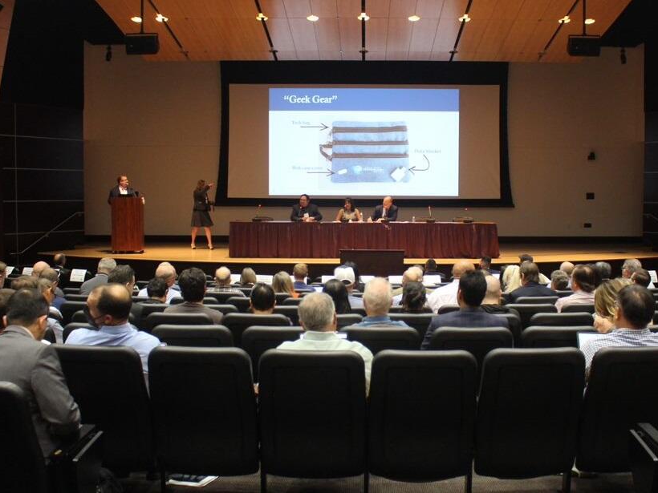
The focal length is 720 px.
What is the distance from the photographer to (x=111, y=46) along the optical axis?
14778 mm

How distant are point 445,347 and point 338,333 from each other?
0.51 m

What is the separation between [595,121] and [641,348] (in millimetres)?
13113

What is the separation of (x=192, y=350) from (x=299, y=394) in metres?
0.43

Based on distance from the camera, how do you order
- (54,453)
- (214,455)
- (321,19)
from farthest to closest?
(321,19)
(214,455)
(54,453)

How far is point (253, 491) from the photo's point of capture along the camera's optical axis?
3037 mm

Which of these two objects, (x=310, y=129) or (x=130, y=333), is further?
(x=310, y=129)

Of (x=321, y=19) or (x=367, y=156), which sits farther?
(x=367, y=156)

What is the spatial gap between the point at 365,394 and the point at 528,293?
3402 millimetres

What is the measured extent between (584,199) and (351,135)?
510 cm

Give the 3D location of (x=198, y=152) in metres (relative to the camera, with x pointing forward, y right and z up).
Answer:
(14.87, -2.67, 1.93)

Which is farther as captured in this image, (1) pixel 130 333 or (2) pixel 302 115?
(2) pixel 302 115

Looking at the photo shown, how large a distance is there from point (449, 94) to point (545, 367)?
12.0m

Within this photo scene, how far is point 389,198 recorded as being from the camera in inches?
466

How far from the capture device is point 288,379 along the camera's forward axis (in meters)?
2.64

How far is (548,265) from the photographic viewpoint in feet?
36.5

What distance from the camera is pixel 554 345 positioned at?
11.5 feet

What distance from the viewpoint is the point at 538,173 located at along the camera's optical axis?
14.7m

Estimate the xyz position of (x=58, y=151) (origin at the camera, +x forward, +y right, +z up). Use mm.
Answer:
(13848, -5140, 1814)

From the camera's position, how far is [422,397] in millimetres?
2623

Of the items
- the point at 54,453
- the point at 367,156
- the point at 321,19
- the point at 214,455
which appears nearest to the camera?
the point at 54,453

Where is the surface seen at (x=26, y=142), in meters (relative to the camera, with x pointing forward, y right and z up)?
(13.07, -5.42, 1.87)

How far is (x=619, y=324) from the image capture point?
3178mm
